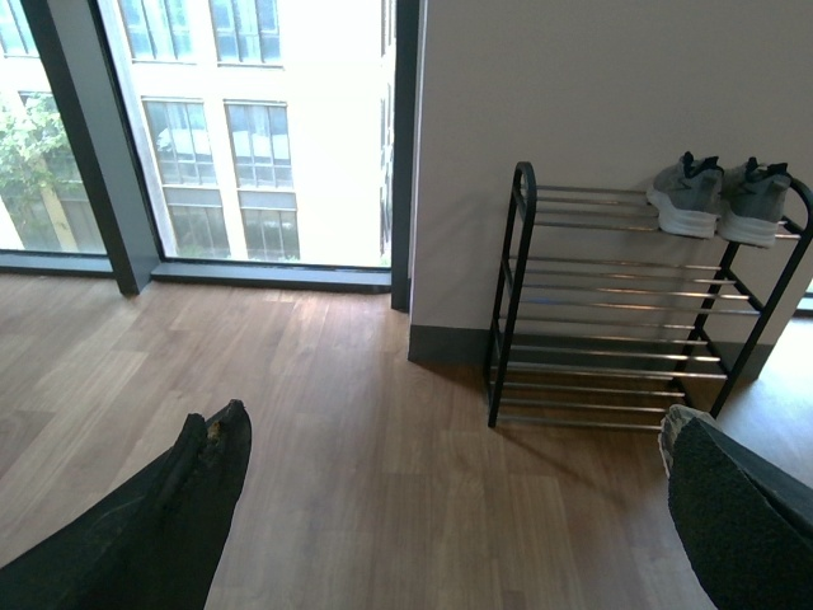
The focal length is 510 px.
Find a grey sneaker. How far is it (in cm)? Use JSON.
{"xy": [684, 193], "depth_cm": 80.7}
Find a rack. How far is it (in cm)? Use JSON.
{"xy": [639, 329], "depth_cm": 109.4}
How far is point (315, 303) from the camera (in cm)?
152.4
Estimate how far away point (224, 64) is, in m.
1.331
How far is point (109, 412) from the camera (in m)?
1.115
